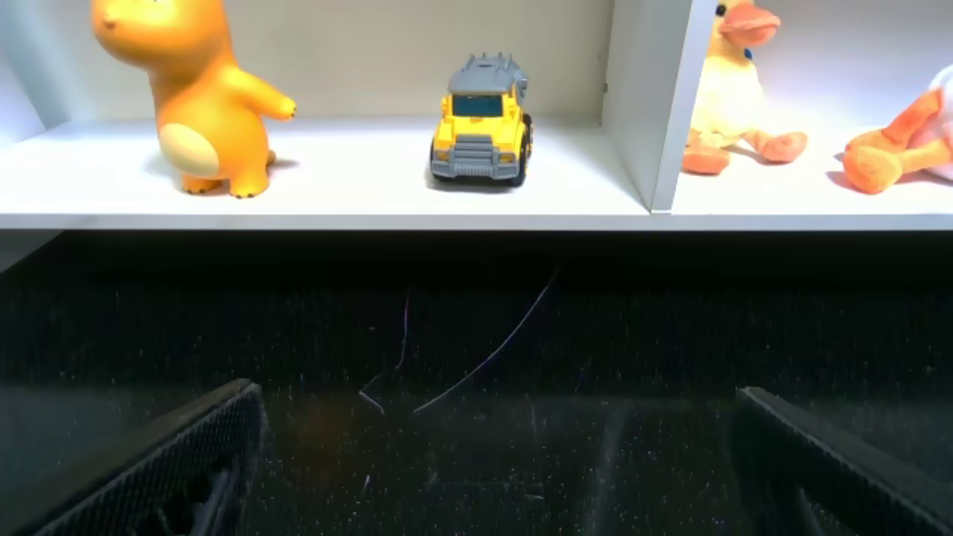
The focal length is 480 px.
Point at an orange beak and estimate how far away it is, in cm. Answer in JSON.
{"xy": [749, 27], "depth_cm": 32.6}
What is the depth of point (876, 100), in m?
0.409
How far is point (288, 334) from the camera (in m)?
0.356
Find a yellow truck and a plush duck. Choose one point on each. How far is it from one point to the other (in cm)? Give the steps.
Yellow truck: pixel (481, 148), depth ≈ 30.6 cm
Plush duck: pixel (730, 101), depth ≈ 34.1 cm
Offset in the image plane ≈ 18.3 cm
Depth offset = 34.1 − 30.6 = 3.5 cm
Total distance = √(offset in the image plane² + depth offset²) = √(18.3² + 3.5²) = 18.6 cm
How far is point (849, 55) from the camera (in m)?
0.394
